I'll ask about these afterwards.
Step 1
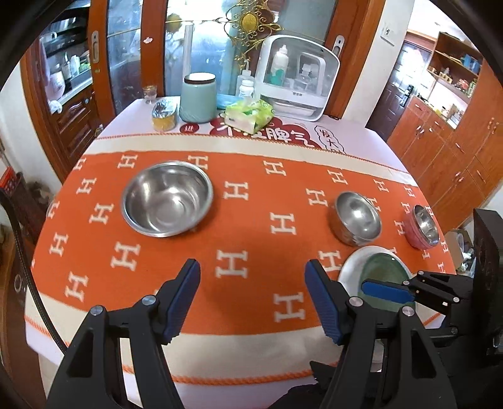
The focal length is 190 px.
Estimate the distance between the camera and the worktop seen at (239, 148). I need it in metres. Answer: Approximately 0.46m.
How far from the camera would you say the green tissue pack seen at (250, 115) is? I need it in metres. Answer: Approximately 0.47m.
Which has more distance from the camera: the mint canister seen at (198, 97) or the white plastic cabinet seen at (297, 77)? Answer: The white plastic cabinet.
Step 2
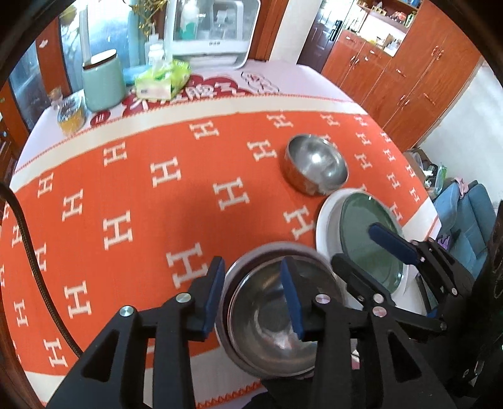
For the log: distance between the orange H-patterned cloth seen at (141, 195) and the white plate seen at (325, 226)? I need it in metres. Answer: Approximately 0.27m.
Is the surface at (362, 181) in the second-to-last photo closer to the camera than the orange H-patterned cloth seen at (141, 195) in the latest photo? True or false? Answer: False.
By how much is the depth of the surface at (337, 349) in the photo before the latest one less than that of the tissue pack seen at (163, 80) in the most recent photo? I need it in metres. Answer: 0.10m.
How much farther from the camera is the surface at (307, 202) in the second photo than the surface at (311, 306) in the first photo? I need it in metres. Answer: 0.04m.
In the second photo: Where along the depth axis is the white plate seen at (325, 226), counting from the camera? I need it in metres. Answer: Approximately 0.27m.
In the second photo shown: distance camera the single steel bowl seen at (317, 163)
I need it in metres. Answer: Approximately 0.30m.
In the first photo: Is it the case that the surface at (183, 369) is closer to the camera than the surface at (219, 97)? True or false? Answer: True.
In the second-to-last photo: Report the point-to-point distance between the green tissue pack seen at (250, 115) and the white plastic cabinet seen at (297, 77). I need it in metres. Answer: Approximately 0.26m.
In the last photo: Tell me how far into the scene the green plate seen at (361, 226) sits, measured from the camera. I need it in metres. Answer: Approximately 0.26m.
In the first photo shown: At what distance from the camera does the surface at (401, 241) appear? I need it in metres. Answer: Approximately 0.37m.
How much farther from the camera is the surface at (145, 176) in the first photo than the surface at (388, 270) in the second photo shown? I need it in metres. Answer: 0.06m.
